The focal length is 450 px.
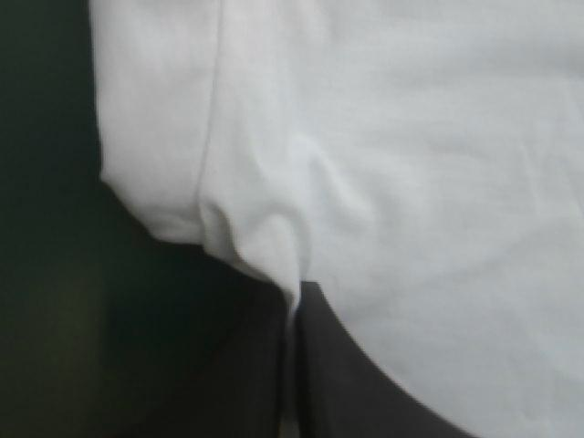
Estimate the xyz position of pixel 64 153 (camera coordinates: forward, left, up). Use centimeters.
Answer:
(12.2, 6.0, 1.1)

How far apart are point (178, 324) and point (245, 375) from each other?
0.182 feet

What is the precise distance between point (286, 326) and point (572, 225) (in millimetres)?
95

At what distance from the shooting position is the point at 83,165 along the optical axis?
0.122 m

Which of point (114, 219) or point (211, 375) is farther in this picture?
point (114, 219)

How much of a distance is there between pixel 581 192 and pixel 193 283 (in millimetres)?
117

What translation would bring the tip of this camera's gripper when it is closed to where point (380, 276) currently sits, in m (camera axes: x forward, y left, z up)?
(0.011, -0.025, 0.008)

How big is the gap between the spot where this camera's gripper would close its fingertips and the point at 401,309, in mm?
34

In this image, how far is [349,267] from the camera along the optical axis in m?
0.130

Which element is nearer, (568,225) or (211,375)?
(211,375)

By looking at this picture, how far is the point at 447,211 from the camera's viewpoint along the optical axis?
13.5cm

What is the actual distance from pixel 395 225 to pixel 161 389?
8.0cm

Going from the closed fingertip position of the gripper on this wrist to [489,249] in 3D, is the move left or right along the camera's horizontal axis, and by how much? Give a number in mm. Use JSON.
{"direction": "right", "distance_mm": 58}

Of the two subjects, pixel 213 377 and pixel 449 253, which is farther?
pixel 449 253

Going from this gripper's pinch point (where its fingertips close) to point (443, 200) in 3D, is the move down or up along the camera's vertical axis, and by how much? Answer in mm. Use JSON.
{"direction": "up", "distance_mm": 30}

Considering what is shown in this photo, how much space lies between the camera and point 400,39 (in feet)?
0.432

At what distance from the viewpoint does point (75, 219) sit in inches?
4.83

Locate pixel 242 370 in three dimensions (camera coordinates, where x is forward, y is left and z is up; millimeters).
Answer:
(77, 8, -29)

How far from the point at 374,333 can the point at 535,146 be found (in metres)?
0.074

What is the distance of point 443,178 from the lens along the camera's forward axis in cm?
13.5

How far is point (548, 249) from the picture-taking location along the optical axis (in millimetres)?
137

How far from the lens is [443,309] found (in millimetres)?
134

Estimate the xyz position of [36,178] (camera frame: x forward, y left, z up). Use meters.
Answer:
(0.122, 0.067, 0.005)

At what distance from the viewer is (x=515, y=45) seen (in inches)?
5.25
